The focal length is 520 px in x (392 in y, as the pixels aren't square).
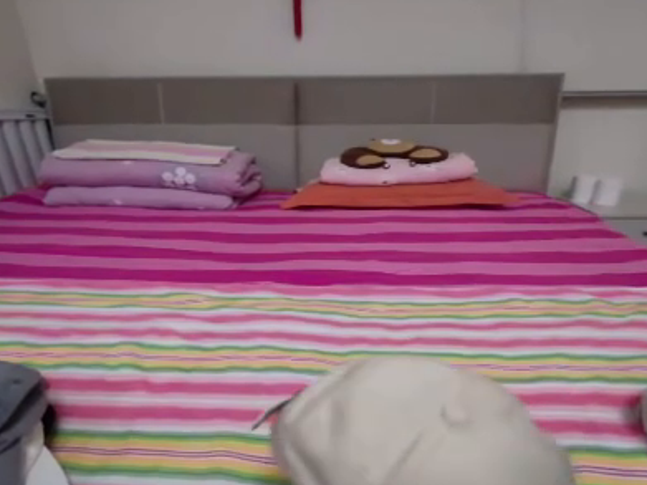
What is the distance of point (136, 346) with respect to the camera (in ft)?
2.411

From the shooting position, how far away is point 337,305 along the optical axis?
2.975ft

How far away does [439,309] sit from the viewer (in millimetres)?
889

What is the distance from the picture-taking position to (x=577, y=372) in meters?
0.653

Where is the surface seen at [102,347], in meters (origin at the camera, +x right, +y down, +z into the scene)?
(-0.320, 0.203, 0.732)

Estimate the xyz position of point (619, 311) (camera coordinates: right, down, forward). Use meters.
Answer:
(0.502, 0.157, 0.874)

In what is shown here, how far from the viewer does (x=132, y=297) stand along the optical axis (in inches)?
36.25

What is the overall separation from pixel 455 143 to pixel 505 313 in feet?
4.736

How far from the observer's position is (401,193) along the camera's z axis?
174.9cm

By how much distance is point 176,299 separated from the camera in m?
0.914

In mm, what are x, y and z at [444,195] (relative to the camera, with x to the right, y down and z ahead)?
(394, -198, 1732)

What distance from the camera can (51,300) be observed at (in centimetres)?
91.1

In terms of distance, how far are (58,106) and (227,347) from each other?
6.764 ft

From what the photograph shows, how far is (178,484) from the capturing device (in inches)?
18.19

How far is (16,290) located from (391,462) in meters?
0.936
